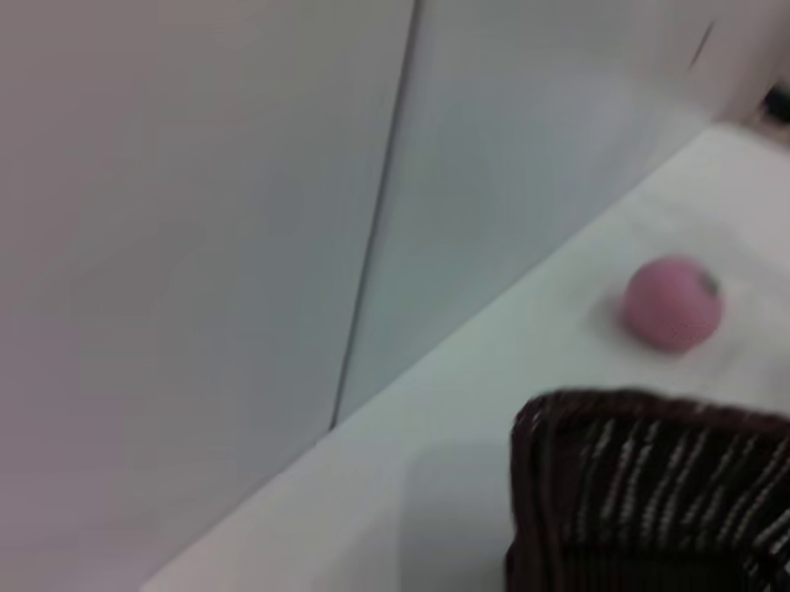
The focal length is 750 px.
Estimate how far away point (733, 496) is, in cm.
39.0
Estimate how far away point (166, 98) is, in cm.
18.7
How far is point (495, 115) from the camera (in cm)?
34.8
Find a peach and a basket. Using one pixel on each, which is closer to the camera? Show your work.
Peach: pixel (673, 302), depth ≈ 48.7 cm
Basket: pixel (642, 495), depth ≈ 38.5 cm
Compare the depths: 38.5 < 48.7
Answer: basket
